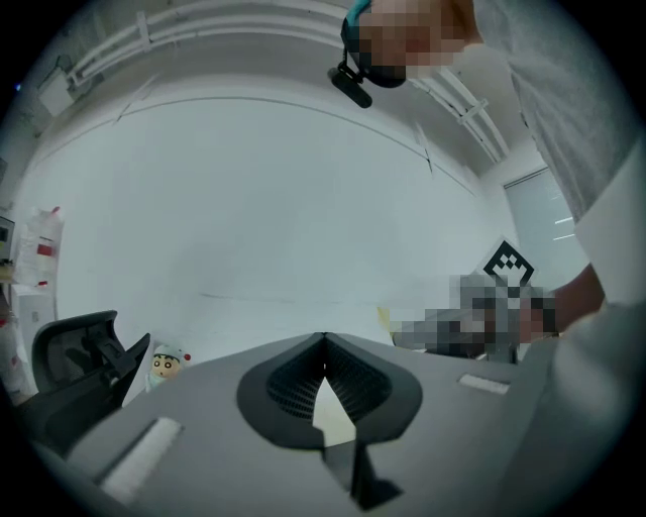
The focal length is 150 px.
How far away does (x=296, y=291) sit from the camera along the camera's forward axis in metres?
0.540

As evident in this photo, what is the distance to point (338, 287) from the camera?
23.31 inches

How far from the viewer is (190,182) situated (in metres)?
0.455

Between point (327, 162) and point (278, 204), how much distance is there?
0.330 m

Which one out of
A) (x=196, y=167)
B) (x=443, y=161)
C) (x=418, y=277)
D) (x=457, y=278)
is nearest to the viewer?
(x=196, y=167)

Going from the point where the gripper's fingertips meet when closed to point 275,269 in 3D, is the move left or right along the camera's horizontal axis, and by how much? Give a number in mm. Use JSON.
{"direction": "left", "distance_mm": 171}

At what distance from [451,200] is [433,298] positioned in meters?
0.849

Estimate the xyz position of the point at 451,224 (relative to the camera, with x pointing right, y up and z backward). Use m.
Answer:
(0.980, 0.250, -0.924)

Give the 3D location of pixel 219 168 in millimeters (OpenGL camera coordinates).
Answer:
(-410, 364, -496)

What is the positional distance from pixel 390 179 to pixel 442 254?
58.8 cm

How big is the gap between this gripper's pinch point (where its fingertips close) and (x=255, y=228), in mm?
505

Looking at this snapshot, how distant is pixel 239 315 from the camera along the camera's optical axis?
1.543 ft

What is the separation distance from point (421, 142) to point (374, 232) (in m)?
1.106

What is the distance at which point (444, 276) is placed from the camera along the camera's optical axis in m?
0.820

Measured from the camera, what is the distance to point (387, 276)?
672mm

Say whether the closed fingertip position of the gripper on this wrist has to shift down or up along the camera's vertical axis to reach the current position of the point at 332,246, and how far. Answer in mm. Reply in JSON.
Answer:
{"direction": "up", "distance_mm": 98}

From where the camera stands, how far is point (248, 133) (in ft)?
1.792

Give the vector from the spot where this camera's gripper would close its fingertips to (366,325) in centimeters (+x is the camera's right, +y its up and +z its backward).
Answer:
(19.0, -24.0, -50.1)

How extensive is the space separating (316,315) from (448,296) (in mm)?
903

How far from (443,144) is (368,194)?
1.506m

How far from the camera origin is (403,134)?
0.904 m

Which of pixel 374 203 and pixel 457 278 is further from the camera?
pixel 457 278

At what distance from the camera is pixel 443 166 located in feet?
3.414

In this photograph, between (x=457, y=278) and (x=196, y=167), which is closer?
(x=196, y=167)

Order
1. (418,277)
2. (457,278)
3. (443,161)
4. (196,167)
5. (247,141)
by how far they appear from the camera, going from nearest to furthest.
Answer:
(196,167), (247,141), (418,277), (457,278), (443,161)

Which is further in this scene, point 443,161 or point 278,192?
point 443,161

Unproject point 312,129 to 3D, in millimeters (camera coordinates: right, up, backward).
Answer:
(-44, 663, -649)
